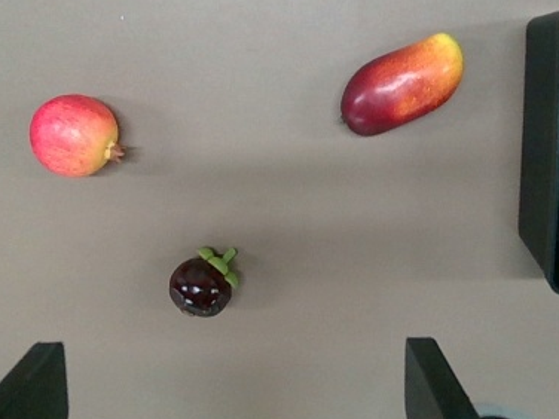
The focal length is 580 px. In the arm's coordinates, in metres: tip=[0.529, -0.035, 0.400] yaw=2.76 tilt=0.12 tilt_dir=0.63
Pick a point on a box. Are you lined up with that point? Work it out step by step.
Box: at (541, 144)
Going straight down, the gripper lands at: (291, 120)
Offset right in the image ≈ 0.221 m
Offset up in the image ≈ -0.015 m
Image right, in the arm's axes = (cos(yaw), sin(yaw)) = (cos(2.76), sin(2.76)) = (-0.928, 0.372)
Image up, in the arm's axes = (-sin(yaw), cos(yaw)) = (-0.372, -0.928)
Move = offset right × image right + offset up × image up = 0.221 × (-0.928, 0.372) + (-0.015) × (-0.372, -0.928) = (-0.200, 0.096) m
Goal = tip + move = (0.529, -0.035) + (-0.200, 0.096) = (0.329, 0.061) m
Distance to move = √((-0.200)² + 0.096²) = 0.222 m
Lined up (within 0.02 m)? 0.222 ≥ 0.02, so no
